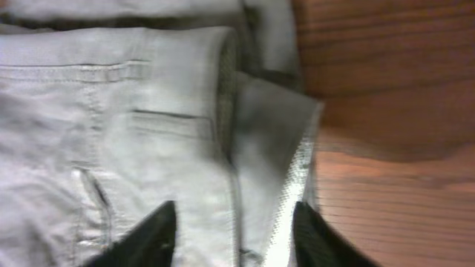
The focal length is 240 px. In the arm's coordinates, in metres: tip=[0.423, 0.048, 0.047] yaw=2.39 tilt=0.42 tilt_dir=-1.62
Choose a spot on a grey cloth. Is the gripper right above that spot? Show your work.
Grey cloth: pixel (122, 97)
Where the gripper would land: (251, 193)
Error right in the picture ≈ -0.075 m
Error up in the picture ≈ 0.049 m
Picture right, in the arm's axes = (cos(yaw), sin(yaw)) = (cos(2.39), sin(2.39)) = (-0.731, 0.683)
Picture up, in the arm's axes = (-sin(yaw), cos(yaw)) = (-0.683, -0.731)
Move = error right × picture right + error up × picture up = -0.075 × (-0.731, 0.683) + 0.049 × (-0.683, -0.731) = (0.021, -0.087) m
Target = tip + move = (0.423, 0.048) + (0.021, -0.087) = (0.444, -0.039) m
Length of the move = √(0.021² + (-0.087)²) = 0.089 m
Lined up (within 0.02 m)? 0.089 ≥ 0.02, so no
